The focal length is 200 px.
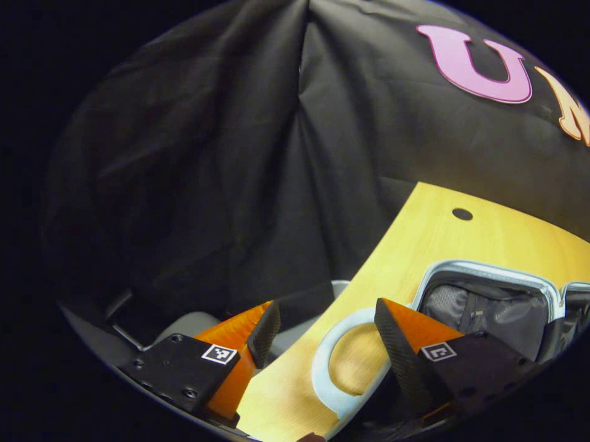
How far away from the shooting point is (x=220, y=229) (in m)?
0.576

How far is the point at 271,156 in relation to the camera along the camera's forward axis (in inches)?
19.52

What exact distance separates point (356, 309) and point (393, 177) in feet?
1.497

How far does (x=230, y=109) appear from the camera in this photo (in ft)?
1.278

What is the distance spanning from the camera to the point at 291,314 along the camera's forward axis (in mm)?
701

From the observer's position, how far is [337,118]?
18.11 inches

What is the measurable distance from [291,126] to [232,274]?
0.551m

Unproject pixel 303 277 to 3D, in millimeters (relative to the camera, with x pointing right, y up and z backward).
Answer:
(27, -225, -661)

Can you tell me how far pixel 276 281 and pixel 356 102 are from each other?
26.65 inches

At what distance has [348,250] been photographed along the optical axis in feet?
2.243

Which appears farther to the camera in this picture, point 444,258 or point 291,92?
point 291,92

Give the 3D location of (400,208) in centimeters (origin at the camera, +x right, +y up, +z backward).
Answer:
(32.1, 4.6, -54.0)

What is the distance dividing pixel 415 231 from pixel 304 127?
1.387 ft

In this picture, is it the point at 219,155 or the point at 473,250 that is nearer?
the point at 473,250

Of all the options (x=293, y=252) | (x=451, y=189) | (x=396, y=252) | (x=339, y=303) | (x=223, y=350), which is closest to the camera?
(x=223, y=350)

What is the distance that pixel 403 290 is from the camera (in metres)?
0.214

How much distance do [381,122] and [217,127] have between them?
430 mm

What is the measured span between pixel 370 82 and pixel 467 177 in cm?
38.4

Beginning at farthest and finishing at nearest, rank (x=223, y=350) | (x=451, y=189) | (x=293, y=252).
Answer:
(x=293, y=252) → (x=451, y=189) → (x=223, y=350)

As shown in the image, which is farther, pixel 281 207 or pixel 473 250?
pixel 281 207

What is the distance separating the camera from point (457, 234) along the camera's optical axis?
27.2 centimetres

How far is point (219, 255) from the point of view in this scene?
599mm

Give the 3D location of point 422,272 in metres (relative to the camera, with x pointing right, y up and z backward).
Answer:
(0.181, -0.085, -0.230)
